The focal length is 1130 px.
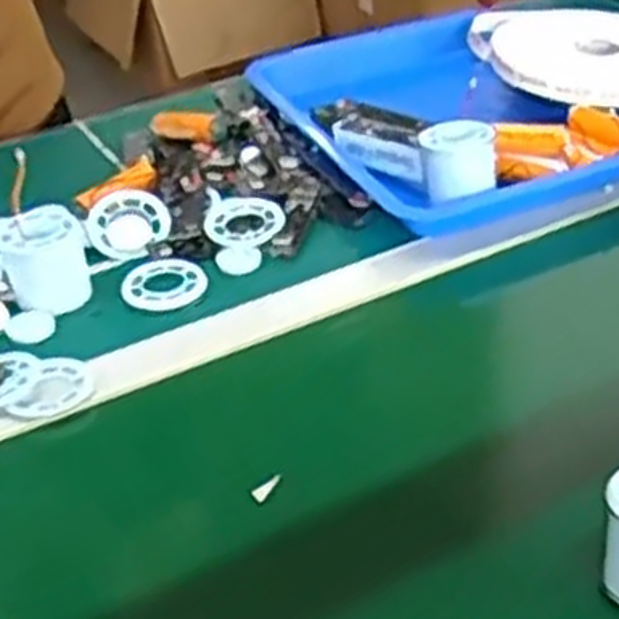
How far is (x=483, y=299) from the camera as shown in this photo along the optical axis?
108.6 centimetres

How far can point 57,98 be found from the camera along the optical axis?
118.4cm

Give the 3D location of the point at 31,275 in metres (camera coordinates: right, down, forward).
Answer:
(-0.188, -0.020, 0.818)

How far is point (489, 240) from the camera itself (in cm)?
86.7

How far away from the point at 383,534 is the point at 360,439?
12.0cm

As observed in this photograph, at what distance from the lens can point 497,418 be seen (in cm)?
114.9

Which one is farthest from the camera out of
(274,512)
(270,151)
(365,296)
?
(274,512)

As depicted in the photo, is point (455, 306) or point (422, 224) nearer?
point (422, 224)

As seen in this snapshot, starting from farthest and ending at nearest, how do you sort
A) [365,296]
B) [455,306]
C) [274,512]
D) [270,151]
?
[274,512], [455,306], [270,151], [365,296]

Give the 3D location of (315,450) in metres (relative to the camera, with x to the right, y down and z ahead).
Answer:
(0.007, 0.156, 1.242)

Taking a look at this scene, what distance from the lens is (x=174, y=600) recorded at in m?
1.27

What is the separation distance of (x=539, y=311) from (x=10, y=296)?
48.9 centimetres

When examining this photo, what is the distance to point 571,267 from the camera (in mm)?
1026

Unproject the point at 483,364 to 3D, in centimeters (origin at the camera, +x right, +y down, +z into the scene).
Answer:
(17.2, 5.4, 111.4)

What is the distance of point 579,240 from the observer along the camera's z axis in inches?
39.56

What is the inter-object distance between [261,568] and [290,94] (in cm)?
54.1

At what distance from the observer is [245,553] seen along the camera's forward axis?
4.188ft

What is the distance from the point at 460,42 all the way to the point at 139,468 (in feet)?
1.83

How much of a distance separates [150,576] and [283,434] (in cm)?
22.2

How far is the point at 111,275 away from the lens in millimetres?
833

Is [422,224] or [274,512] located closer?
[422,224]

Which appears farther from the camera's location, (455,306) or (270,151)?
(455,306)

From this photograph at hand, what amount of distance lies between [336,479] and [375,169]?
1.511ft
